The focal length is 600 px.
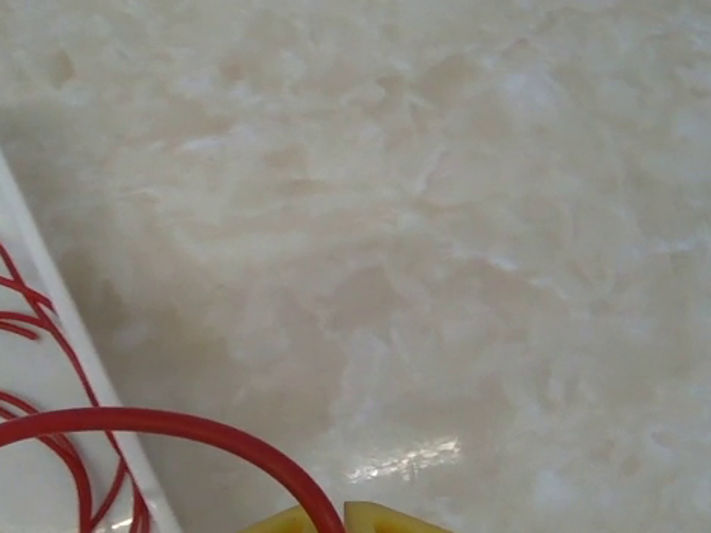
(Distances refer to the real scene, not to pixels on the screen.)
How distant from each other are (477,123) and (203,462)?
210 millimetres

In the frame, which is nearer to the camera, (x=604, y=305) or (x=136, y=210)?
(x=136, y=210)

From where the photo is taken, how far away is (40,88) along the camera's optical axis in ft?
0.894

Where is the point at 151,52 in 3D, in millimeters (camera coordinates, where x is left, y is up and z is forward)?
(98, 102, 286)

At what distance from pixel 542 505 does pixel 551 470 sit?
1.6cm

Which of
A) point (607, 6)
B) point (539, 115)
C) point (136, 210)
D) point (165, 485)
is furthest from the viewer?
point (607, 6)

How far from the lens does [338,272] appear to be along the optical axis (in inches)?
10.89

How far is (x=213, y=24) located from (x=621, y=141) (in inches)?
8.50

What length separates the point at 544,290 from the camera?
29.3 cm

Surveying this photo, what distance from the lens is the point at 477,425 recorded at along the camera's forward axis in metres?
0.271

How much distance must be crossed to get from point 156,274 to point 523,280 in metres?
0.173

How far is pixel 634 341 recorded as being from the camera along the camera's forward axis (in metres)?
0.295

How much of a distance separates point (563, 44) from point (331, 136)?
5.47 inches

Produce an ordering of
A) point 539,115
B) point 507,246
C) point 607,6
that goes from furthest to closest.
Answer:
point 607,6, point 539,115, point 507,246

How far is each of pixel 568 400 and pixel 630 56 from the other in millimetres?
190

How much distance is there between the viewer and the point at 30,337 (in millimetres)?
240

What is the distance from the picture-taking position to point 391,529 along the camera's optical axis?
3.08 inches

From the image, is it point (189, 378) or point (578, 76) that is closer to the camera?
point (189, 378)

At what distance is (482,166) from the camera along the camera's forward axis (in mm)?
303

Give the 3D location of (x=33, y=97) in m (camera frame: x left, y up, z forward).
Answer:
(0.148, 0.078, 0.271)

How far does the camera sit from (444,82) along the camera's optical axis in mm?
310

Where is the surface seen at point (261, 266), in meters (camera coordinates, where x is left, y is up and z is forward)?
(0.043, 0.000, 0.271)
